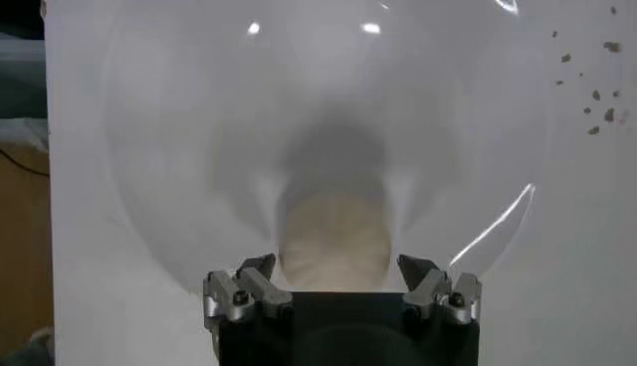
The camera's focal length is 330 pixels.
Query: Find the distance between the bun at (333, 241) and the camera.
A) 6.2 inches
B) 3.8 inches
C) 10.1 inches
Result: C) 10.1 inches
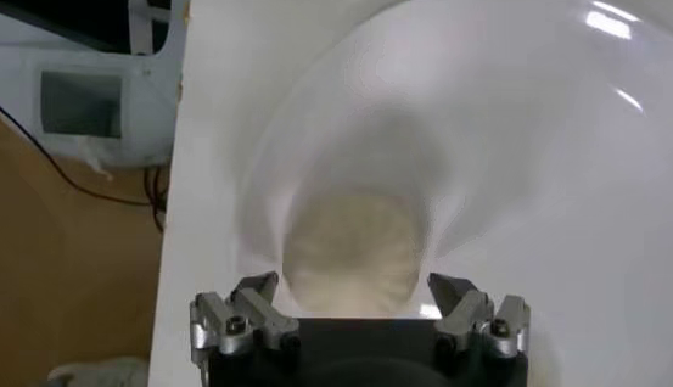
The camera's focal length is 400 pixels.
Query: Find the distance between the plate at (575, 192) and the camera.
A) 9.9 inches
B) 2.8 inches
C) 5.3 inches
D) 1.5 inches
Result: A) 9.9 inches
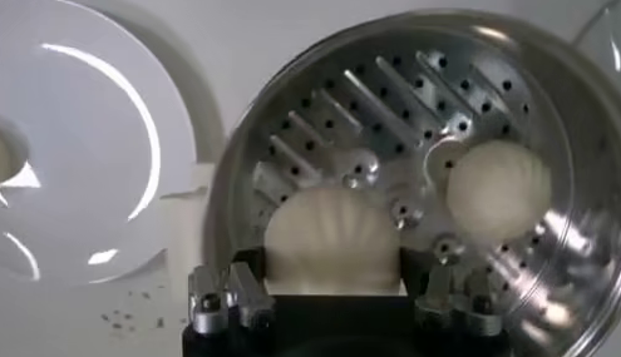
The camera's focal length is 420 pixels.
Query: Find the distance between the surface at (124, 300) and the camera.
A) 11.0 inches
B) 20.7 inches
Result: B) 20.7 inches
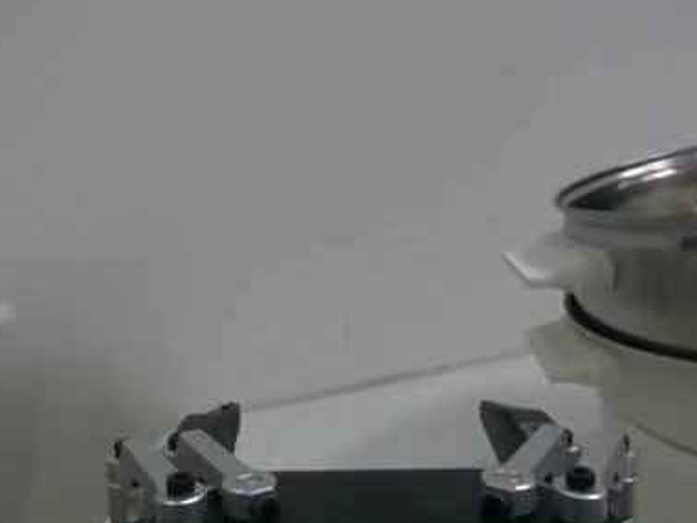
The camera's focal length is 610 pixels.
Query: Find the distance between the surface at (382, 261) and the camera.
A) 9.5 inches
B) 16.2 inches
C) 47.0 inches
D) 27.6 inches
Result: D) 27.6 inches
